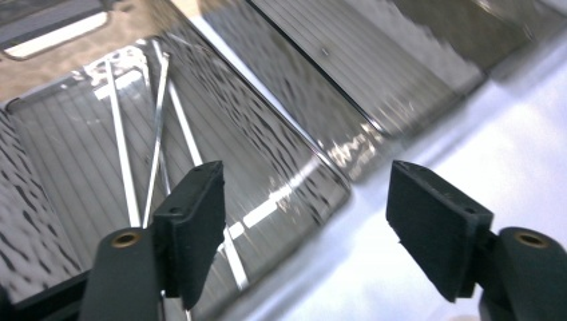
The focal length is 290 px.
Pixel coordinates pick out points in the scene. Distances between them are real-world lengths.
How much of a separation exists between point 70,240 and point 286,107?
0.191 metres

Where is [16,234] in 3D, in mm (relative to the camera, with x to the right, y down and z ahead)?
(-143, 40, 155)

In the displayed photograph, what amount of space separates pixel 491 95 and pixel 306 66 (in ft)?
0.678

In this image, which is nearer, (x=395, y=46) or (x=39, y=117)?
(x=39, y=117)

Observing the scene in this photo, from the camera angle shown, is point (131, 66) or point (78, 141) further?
point (131, 66)

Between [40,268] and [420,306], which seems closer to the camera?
[40,268]

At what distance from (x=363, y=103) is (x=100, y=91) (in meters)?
0.239

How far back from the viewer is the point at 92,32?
0.259m

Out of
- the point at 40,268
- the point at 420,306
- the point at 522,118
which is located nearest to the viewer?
the point at 40,268

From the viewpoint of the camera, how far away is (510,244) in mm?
62

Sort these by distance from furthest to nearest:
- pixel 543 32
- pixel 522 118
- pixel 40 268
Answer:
pixel 522 118, pixel 543 32, pixel 40 268

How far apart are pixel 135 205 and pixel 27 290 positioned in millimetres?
85

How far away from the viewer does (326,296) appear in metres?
0.195

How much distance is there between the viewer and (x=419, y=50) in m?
0.288

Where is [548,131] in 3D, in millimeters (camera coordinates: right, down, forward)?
(244, -27, 264)

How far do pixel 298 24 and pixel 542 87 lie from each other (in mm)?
254

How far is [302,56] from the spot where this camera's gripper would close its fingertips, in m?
0.109

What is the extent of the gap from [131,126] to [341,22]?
0.239m

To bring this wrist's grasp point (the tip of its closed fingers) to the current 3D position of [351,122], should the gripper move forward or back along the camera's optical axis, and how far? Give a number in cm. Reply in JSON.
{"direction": "forward", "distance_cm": 7.1}

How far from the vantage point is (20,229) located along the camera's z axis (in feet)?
0.528

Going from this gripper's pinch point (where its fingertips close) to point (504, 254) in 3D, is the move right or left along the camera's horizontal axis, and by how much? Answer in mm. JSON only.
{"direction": "right", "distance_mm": 37}

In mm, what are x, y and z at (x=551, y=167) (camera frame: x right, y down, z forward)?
(230, 6, 247)

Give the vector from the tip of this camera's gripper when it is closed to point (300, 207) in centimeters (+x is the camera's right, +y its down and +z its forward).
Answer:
(0.3, 2.8, 10.6)

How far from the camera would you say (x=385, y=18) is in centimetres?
30.1

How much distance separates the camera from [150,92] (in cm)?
26.2

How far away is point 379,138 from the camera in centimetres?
16.9

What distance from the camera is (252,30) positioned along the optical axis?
0.232 m
